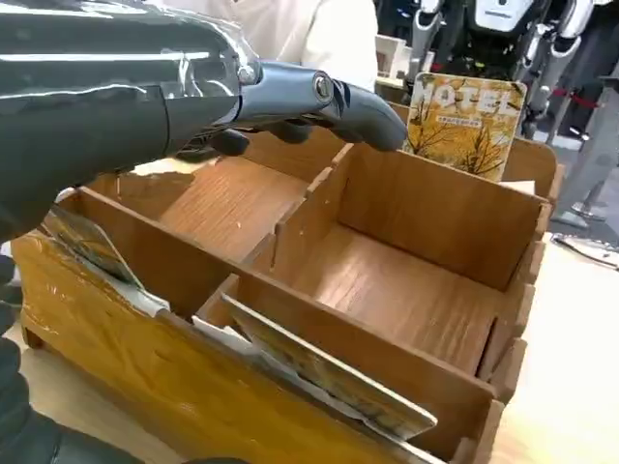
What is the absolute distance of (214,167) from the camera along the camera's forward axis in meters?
0.28

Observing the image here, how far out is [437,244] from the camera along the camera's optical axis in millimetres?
225

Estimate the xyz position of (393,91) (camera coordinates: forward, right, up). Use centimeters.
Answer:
(247.0, 48.5, 82.0)

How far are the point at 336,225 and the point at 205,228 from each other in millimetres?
75

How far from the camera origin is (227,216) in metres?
0.24

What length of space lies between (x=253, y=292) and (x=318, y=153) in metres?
0.13

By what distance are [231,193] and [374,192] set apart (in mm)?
90

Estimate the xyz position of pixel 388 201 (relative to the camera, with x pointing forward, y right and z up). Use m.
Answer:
(0.228, 0.042, 0.016)

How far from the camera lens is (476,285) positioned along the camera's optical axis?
222 mm

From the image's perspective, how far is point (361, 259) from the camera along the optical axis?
22.7 centimetres

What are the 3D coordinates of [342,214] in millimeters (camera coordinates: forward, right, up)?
(243, 19, 10)

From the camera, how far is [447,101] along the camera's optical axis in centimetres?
22.2

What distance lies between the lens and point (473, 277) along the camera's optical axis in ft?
0.74

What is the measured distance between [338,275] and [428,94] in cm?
10.6

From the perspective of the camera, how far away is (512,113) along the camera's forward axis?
211 millimetres

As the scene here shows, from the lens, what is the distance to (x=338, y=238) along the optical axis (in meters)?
0.24
